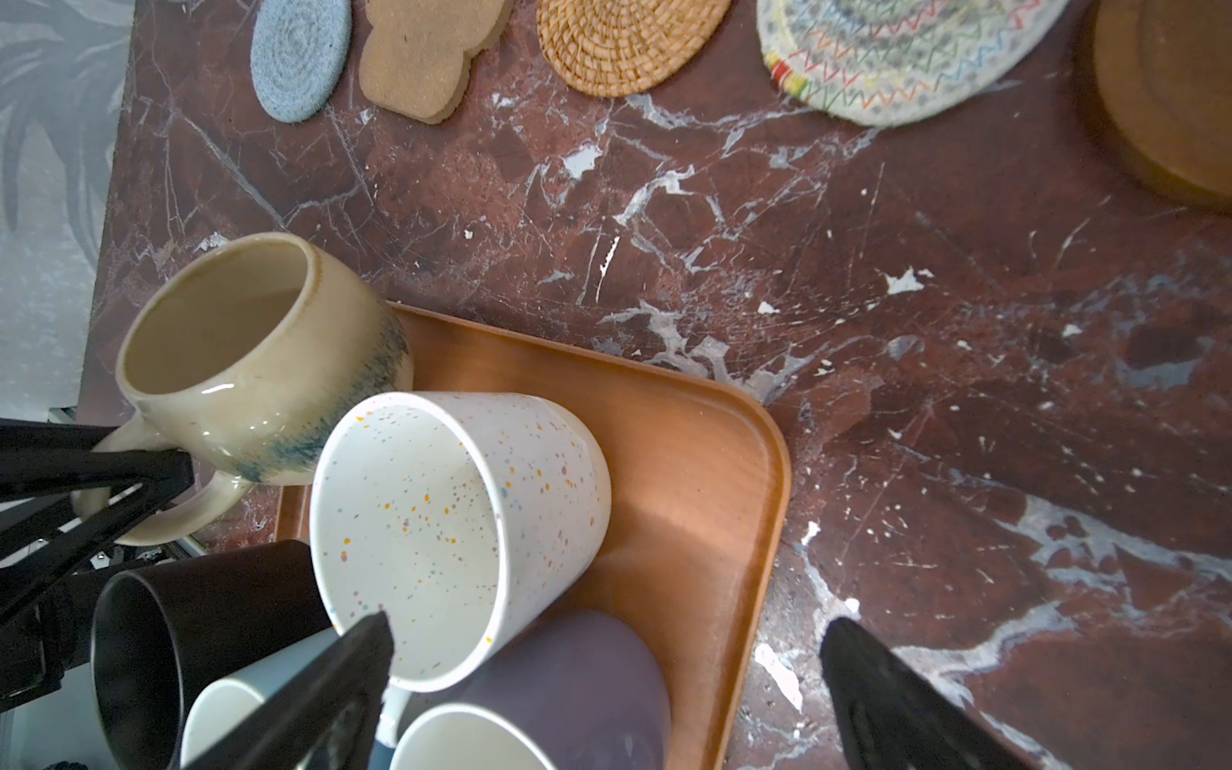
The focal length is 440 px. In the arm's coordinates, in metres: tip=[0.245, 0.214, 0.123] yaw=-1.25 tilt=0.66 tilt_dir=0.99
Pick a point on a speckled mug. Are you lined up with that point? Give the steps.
Speckled mug: pixel (434, 533)
Going straight down, the gripper lands at: (702, 516)
Offset right in the image ≈ -0.112 m
Offset up in the image ≈ -0.008 m
Image right, in the arm's axes = (cos(yaw), sin(yaw)) = (cos(-1.25), sin(-1.25)) = (0.315, -0.949)
Image up, in the arm's axes = (-sin(yaw), cos(yaw)) = (0.949, 0.315)
Move = offset right × image right + offset up × image up = -0.112 × (0.315, -0.949) + (-0.008) × (0.949, 0.315) = (-0.043, 0.104) m
New position = tip + move = (0.245, 0.214) + (-0.043, 0.104) = (0.202, 0.318) m
Distance to move = √((-0.043)² + 0.104²) = 0.113 m
Lined up (within 0.02 m)? 0.113 ≥ 0.02, so no
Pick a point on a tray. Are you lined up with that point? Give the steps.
Tray: pixel (700, 480)
Going straight down, the gripper lands at: (702, 516)
Offset right in the image ≈ -0.001 m
Offset up in the image ≈ 0.015 m
Image right, in the arm's axes = (cos(yaw), sin(yaw)) = (cos(-1.25), sin(-1.25)) = (0.315, -0.949)
Image up, in the arm's axes = (-sin(yaw), cos(yaw)) = (0.949, 0.315)
Move = offset right × image right + offset up × image up = -0.001 × (0.315, -0.949) + 0.015 × (0.949, 0.315) = (0.014, 0.006) m
New position = tip + move = (0.245, 0.214) + (0.014, 0.006) = (0.259, 0.220) m
Distance to move = √(0.014² + 0.006²) = 0.015 m
Lined up (within 0.02 m)? 0.015 < 0.02, so yes
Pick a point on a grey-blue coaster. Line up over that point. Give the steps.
Grey-blue coaster: pixel (300, 56)
Going straight down, the gripper lands at: (702, 516)
Offset right in the image ≈ -0.280 m
Offset up in the image ≈ 0.281 m
Image right, in the arm's axes = (cos(yaw), sin(yaw)) = (cos(-1.25), sin(-1.25)) = (0.315, -0.949)
Image up, in the arm's axes = (-sin(yaw), cos(yaw)) = (0.949, 0.315)
Move = offset right × image right + offset up × image up = -0.280 × (0.315, -0.949) + 0.281 × (0.949, 0.315) = (0.178, 0.354) m
New position = tip + move = (0.245, 0.214) + (0.178, 0.354) = (0.423, 0.568) m
Distance to move = √(0.178² + 0.354²) = 0.396 m
Lined up already (within 0.02 m)? 0.396 ≥ 0.02, so no
